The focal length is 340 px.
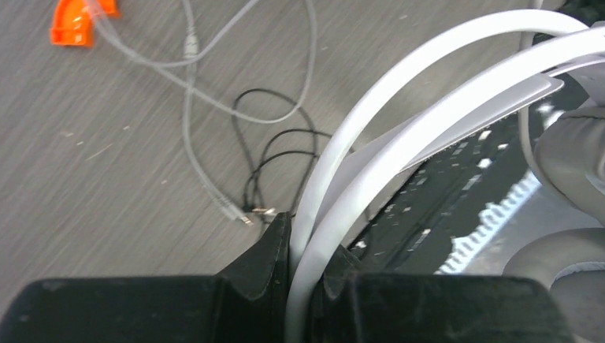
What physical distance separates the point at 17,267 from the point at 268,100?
0.36 meters

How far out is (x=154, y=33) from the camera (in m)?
0.37

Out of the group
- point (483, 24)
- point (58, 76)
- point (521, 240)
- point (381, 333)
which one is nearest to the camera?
point (381, 333)

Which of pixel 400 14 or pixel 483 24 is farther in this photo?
pixel 400 14

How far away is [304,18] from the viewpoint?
380 mm

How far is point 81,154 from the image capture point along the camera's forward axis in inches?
15.25

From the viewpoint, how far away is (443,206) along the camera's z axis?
414 millimetres

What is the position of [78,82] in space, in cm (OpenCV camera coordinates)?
(-24.8, -9.9, 37.7)

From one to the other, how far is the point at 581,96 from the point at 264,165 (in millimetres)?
387

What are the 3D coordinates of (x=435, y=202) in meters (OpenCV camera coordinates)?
(0.162, 0.038, 0.413)

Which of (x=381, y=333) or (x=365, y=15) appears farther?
(x=365, y=15)

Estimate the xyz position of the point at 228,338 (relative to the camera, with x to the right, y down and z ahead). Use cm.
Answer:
(-0.7, 1.6, 3.3)

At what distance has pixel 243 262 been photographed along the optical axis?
0.293ft

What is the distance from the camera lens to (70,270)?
404 millimetres

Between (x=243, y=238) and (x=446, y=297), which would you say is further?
(x=243, y=238)

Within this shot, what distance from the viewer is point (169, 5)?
37.1cm

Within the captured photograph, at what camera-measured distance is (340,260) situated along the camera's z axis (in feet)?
0.30

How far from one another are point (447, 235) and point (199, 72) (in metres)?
0.35

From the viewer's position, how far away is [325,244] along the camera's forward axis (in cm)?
8.2

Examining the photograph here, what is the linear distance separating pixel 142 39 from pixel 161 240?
229mm

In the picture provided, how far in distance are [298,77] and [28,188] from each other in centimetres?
33.5

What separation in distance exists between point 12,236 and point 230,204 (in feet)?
0.85

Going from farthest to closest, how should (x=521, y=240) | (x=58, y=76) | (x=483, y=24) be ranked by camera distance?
(x=521, y=240) → (x=58, y=76) → (x=483, y=24)
